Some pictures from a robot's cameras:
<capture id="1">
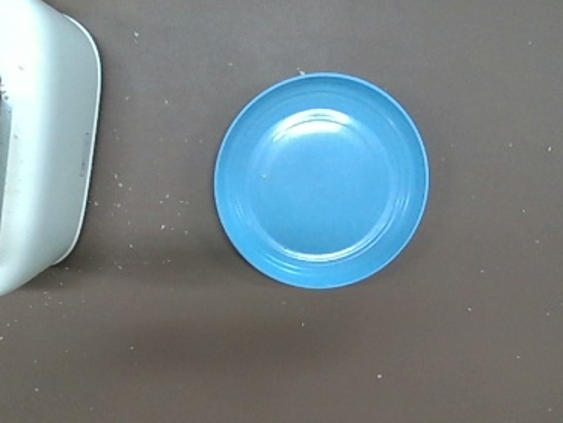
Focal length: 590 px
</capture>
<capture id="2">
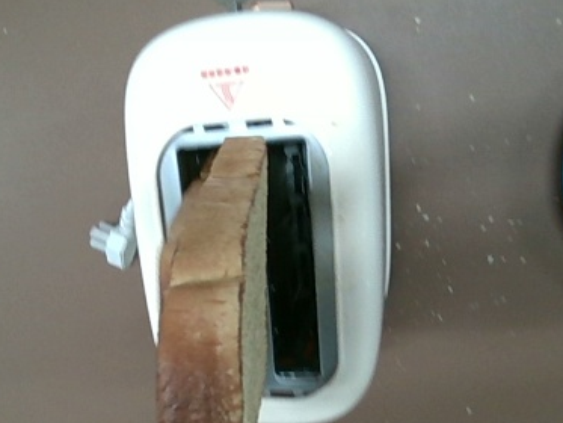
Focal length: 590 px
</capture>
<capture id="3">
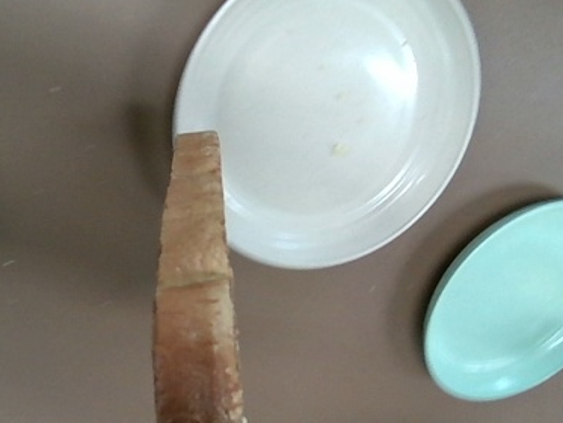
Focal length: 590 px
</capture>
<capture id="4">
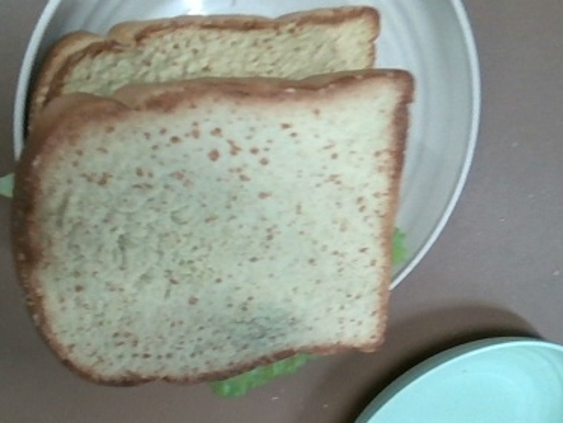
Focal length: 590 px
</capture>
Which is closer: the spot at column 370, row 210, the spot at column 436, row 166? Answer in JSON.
{"result": "spot at column 370, row 210"}

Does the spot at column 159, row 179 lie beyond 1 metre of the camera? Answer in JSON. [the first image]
{"result": false}

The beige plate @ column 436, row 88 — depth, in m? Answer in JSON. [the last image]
{"result_m": 0.283}

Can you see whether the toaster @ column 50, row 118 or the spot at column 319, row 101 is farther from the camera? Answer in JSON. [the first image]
{"result": "spot at column 319, row 101"}

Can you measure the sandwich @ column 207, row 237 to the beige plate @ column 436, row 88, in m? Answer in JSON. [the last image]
{"result_m": 0.144}

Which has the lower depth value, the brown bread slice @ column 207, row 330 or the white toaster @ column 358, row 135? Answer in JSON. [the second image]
{"result": "brown bread slice"}

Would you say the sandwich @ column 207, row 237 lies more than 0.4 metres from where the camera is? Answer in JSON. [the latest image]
{"result": false}

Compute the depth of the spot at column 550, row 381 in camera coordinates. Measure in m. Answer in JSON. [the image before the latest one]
{"result_m": 0.610}

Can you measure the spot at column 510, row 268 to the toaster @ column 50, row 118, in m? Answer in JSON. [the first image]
{"result_m": 0.457}

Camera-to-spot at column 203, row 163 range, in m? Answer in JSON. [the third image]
{"result_m": 0.198}

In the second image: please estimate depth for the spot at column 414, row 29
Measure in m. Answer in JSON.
{"result_m": 0.420}

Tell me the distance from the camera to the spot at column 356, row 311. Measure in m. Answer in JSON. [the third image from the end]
{"result_m": 0.300}

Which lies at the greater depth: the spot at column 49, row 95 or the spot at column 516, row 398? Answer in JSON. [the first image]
{"result": "spot at column 516, row 398"}

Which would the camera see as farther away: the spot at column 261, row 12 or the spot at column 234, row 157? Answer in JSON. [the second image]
{"result": "spot at column 261, row 12"}

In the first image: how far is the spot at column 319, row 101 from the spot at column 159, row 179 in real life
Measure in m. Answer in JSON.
{"result_m": 0.166}

